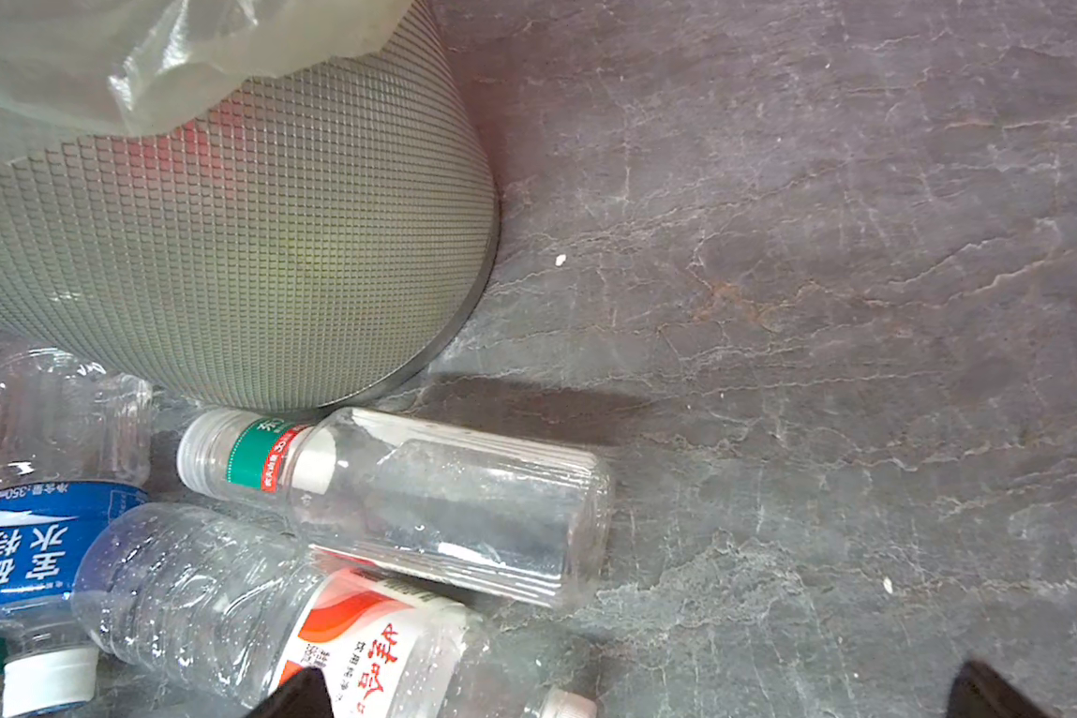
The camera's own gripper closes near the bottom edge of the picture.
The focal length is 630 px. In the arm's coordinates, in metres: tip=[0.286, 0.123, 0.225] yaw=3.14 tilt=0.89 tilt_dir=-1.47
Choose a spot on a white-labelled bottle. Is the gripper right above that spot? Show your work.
White-labelled bottle: at (206, 600)
Where the gripper would land: (684, 661)
Error right in the image ≈ -0.193 m
Error up in the image ≈ 0.024 m
Image right, in the arm's axes = (cos(yaw), sin(yaw)) = (cos(3.14), sin(3.14)) = (-1.000, 0.002)
Image up, in the arm's axes = (-sin(yaw), cos(yaw)) = (-0.002, -1.000)
Move = error right × image right + error up × image up = -0.193 × (-1.000, 0.002) + 0.024 × (-0.002, -1.000) = (0.193, -0.024) m
Target = tip + move = (0.286, 0.123) + (0.193, -0.024) = (0.479, 0.099) m
Length of the move = √(0.193² + (-0.024)²) = 0.194 m
Lined up (within 0.02 m)? 0.194 ≥ 0.02, so no
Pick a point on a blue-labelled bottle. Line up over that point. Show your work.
Blue-labelled bottle: at (69, 416)
Where the gripper would land: (684, 661)
Error right in the image ≈ -0.303 m
Error up in the image ≈ 0.107 m
Image right, in the arm's axes = (cos(yaw), sin(yaw)) = (cos(3.14), sin(3.14)) = (-1.000, 0.002)
Image up, in the arm's axes = (-sin(yaw), cos(yaw)) = (-0.002, -1.000)
Move = error right × image right + error up × image up = -0.303 × (-1.000, 0.002) + 0.107 × (-0.002, -1.000) = (0.303, -0.108) m
Target = tip + move = (0.286, 0.123) + (0.303, -0.108) = (0.589, 0.015) m
Length of the move = √(0.303² + (-0.108)²) = 0.322 m
Already lined up (within 0.02 m)? 0.322 ≥ 0.02, so no
